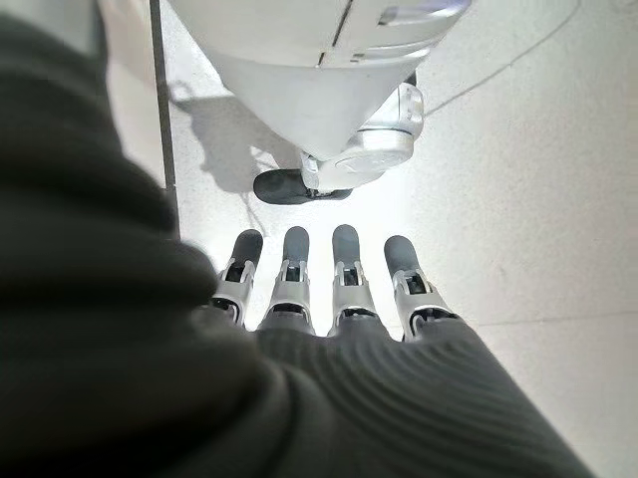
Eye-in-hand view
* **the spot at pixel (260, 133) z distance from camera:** 500 millimeters.
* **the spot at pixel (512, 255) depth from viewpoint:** 514 millimeters.
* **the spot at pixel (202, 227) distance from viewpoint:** 509 millimeters.
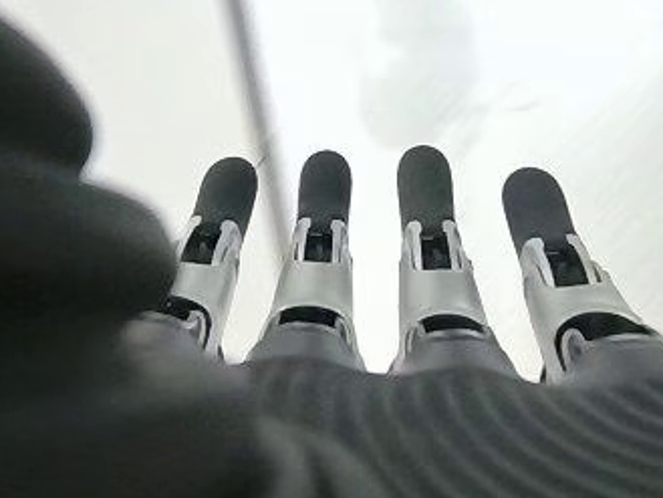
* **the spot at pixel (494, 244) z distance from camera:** 577 millimeters.
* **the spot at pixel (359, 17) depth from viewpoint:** 498 millimeters.
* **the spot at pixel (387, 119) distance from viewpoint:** 538 millimeters.
